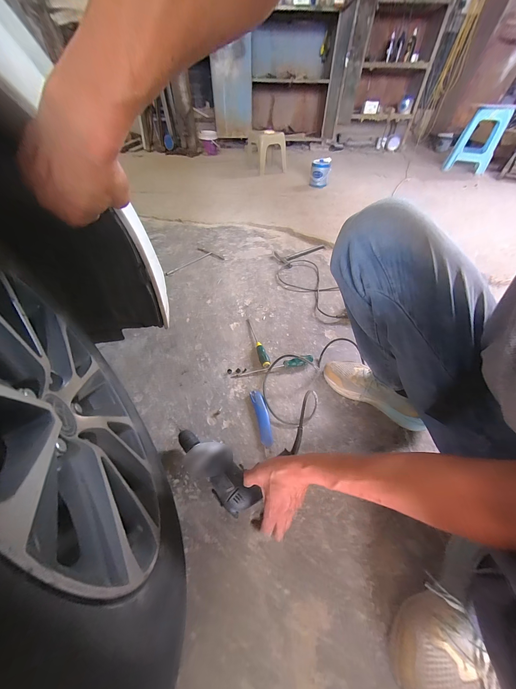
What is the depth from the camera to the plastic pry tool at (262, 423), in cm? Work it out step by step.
Opposite edges: (255, 390), (269, 448)
True size parallel to the image plane ≈ 16.2 cm
Size in pixels = √((269 - 255)² + (448 - 390)²) = 60 px
Focal length ≈ 230 px
Distance = focal length · true size / size in pixels = 230 · 16.2 / 60 = 62.1 cm
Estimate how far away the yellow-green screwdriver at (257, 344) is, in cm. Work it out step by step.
Opposite edges: (248, 318), (266, 368)
True size parallel to the image plane ≈ 18.8 cm
Size in pixels = √((266 - 248)² + (368 - 318)²) = 53 px
Distance = focal length · true size / size in pixels = 230 · 18.8 / 53 = 81.6 cm
